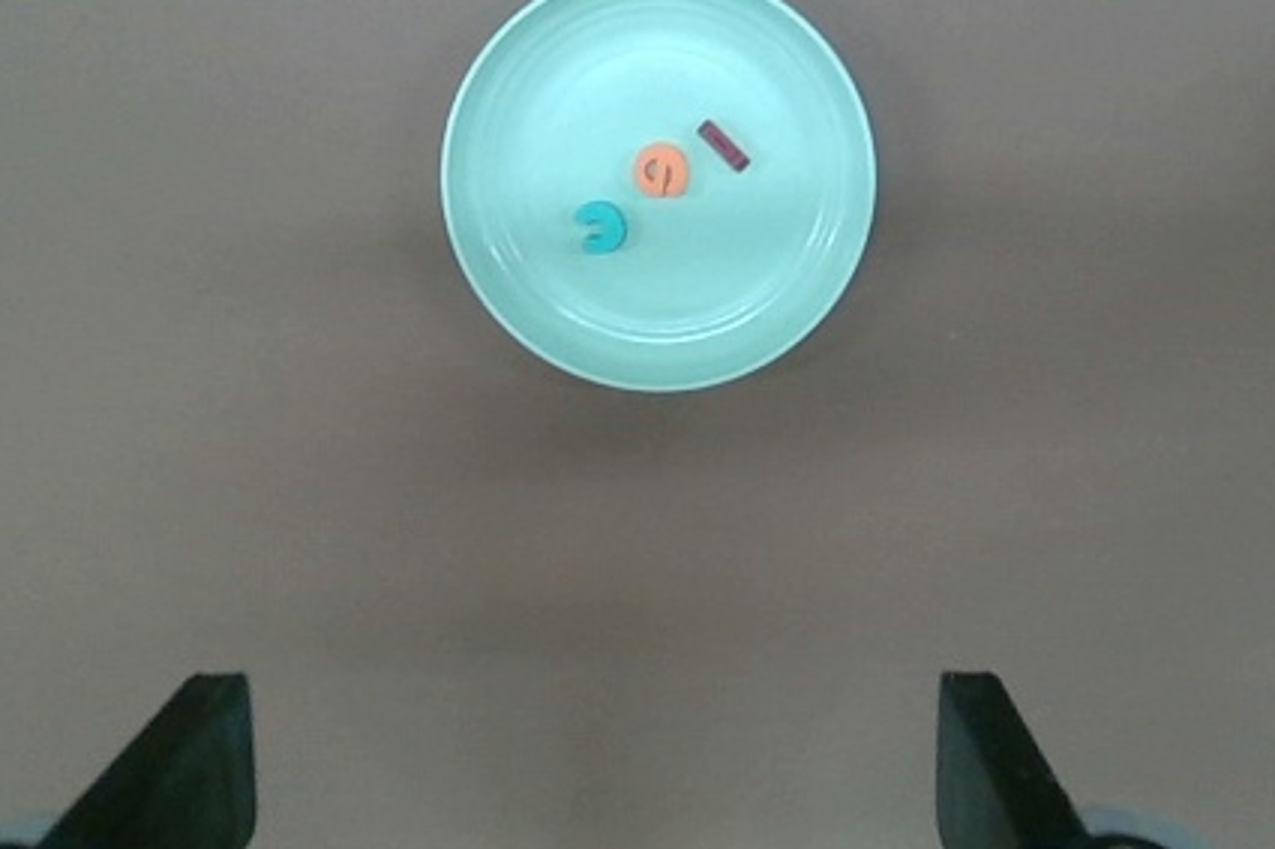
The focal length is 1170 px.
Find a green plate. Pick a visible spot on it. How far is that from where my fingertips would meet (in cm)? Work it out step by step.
Where the fingertips would meet: at (599, 698), depth: about 16.4 cm
Green plate: at (619, 58), depth: about 53.7 cm
Forward = object depth - fingertip depth = 53.7 - 16.4 = 37.3 cm
Right of the fingertips: about -1.4 cm
Down from the fingertips: about -15.5 cm
Distance = sqrt(forward^2 + right^2 + down^2) = sqrt(37.3^2 + (-1.4)^2 + (-15.5)^2) = 40.4 cm
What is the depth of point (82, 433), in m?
0.59
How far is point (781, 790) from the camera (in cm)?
63.4
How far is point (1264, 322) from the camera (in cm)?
57.0
